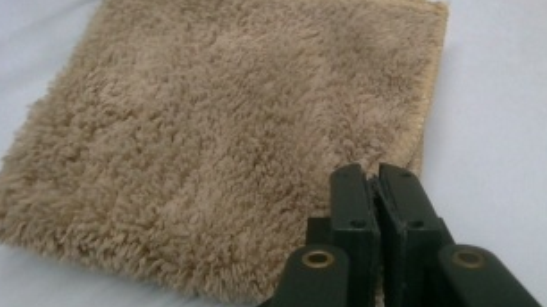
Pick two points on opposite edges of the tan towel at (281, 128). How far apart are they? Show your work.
True size ≈ 12.2 cm
Edge pixels: (53, 84), (418, 155)
Size in pixels = √((418 − 53)² + (155 − 84)²) = 372 px
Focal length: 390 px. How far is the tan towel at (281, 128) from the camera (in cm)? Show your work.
Distance = focal length × true size ÷ size in pixels = 390 × 12.2 ÷ 372 = 12.8 cm
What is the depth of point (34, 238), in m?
0.099
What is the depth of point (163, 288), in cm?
10.2
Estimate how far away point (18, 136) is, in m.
0.114
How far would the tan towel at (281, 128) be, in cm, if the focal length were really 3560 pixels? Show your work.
Distance = focal length × true size ÷ size in pixels = 3560 × 12.2 ÷ 372 = 116.8 cm
